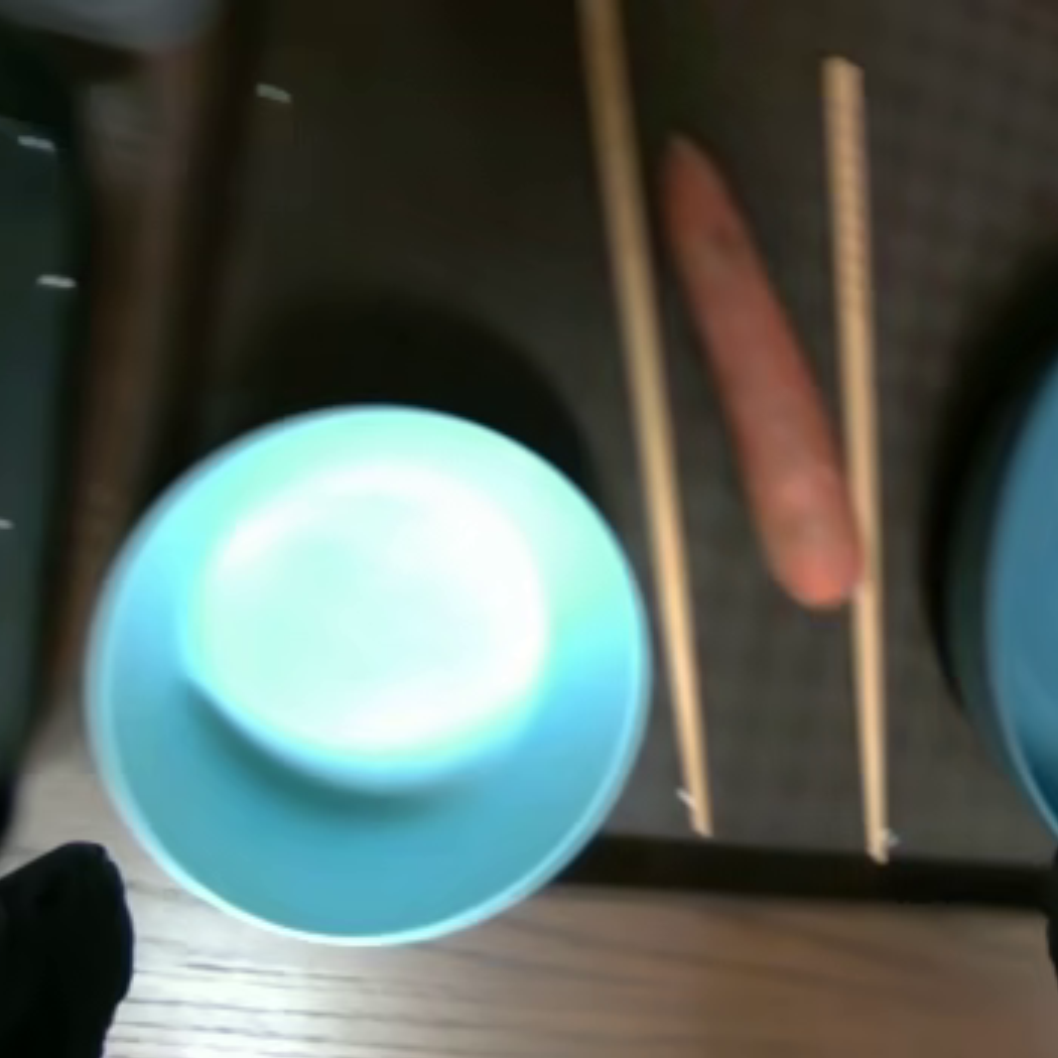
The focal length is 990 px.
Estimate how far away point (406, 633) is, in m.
0.248
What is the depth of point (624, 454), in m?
0.275
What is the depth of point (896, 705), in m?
0.308
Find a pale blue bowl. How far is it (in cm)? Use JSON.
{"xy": [364, 844], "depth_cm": 24.0}
